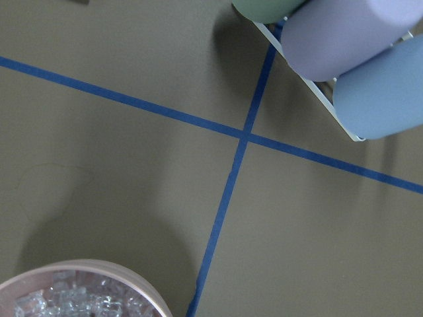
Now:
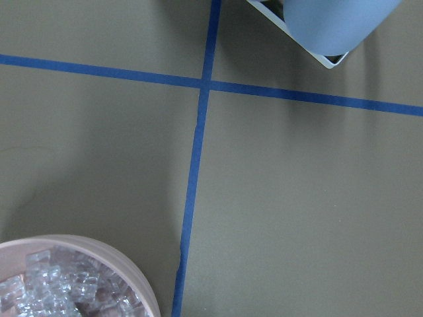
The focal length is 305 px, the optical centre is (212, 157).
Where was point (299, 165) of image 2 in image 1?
[315, 221]
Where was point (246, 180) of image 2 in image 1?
[267, 228]
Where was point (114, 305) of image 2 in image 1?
out of view
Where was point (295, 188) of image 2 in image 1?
[309, 242]
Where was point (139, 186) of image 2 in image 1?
[167, 218]
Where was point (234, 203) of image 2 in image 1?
[253, 247]
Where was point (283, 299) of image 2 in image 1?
out of view
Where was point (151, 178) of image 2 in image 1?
[181, 213]
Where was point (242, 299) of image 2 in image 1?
out of view
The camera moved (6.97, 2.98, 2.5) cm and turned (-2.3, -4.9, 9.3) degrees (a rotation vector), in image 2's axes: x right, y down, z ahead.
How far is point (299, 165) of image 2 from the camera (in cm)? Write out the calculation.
Match in image 1: (315, 221)
Lens distortion: small
Without the rotation = (315, 221) rotated by (2.3, 4.9, -9.3) degrees = (352, 190)
Disparity in x = 352 - 299 = 53 px
Pixels from centre = 352 - 212 = 140 px
Depth = (focal length · move right - pixels from centre · move ahead) / disparity = (305 · 6.97 - 140 · 2.5) / 53 = (2125.85 - 350) / 53 = 1775.85 / 53 = 33.5 cm
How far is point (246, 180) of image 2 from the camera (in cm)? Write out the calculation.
Match in image 1: (267, 228)
Lens distortion: small
Without the rotation = (267, 228) rotated by (2.3, 4.9, -9.3) degrees = (304, 205)
Disparity in x = 304 - 246 = 58 px
Pixels from centre = 304 - 212 = 92 px
Depth = (focal length · move right - pixels from centre · move ahead) / disparity = (305 · 6.97 - 92 · 2.5) / 58 = (2125.85 - 230) / 58 = 1895.85 / 58 = 32.7 cm
